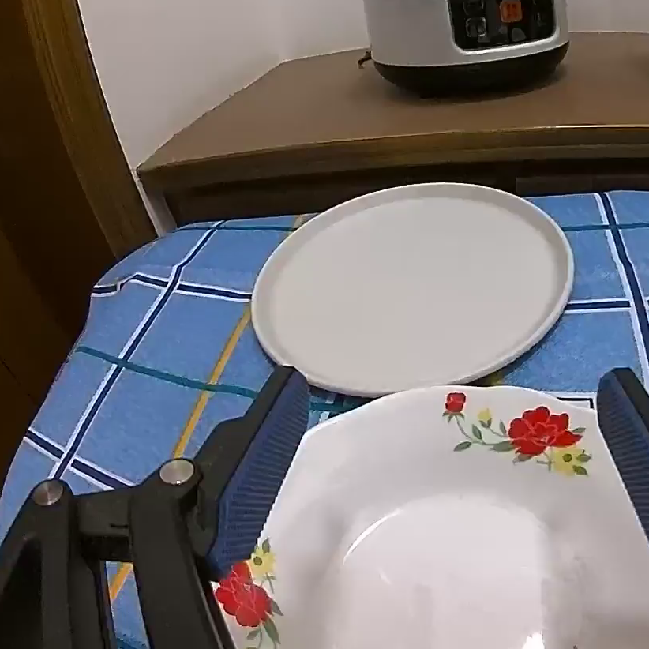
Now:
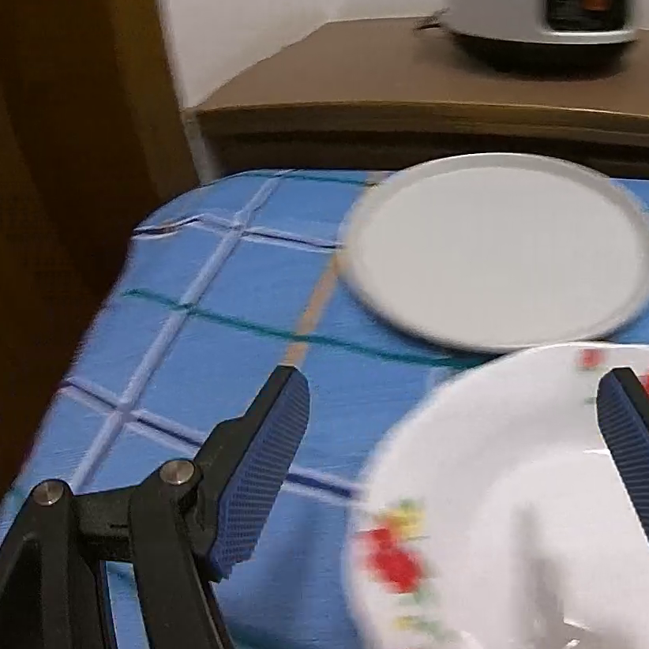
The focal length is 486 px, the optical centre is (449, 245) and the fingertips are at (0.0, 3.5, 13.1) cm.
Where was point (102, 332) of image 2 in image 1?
[58, 385]
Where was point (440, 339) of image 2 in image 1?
[327, 385]
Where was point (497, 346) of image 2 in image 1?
[379, 390]
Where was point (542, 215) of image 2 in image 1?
[452, 245]
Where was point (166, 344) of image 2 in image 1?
[103, 396]
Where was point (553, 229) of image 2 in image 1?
[463, 259]
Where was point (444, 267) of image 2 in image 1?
[346, 310]
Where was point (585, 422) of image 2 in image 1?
[456, 468]
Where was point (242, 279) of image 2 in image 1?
[171, 332]
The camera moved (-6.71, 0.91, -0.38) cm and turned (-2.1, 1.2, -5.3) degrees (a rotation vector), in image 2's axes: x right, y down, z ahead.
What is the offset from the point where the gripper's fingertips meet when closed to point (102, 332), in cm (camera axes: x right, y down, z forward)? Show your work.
Match in image 1: (58, 385)
Lens distortion: too large to triangulate
Estimated depth ≈ 24.4 cm
Right of the camera ≈ -21.8 cm
Down from the camera ≈ 5.4 cm
From the fingertips = (right, down, depth) - fingertips = (-21.8, 5.4, 24.4) - (0.0, 3.5, 13.1) = (-21.8, 1.9, 11.3) cm
Would closing now pinch that exact spot? no
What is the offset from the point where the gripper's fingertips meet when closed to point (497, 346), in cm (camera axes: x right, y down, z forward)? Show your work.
Match in image 1: (379, 390)
Lens distortion: small
With the camera's turn undone = (379, 390) rotated by (2.1, -1.2, 5.3) degrees = (357, 364)
Parallax in x = 357 - 497 = -140 px
Pixels from centre = 357 - 449 = -92 px
Depth = (focal length * move right - pixels from centre * move ahead) / parallax = (486 * (-6.71) - (-92) * (-0.38)) / (-140) = (-3261.06 - 34.96) / (-140) = -3296.02 / (-140) = 23.5 cm
Right of the camera = (x - centre x) * depth / focal length = (497 - 449) * 23.5 / 486 = 2.3 cm
Down from the camera = (y - centre y) * depth / focal length = (346 - 245) * 23.5 / 486 = 4.9 cm
From the fingertips = (right, down, depth) - fingertips = (2.3, 4.9, 23.5) - (0.0, 3.5, 13.1) = (2.3, 1.4, 10.4) cm
Would closing now pinch that exact spot? no
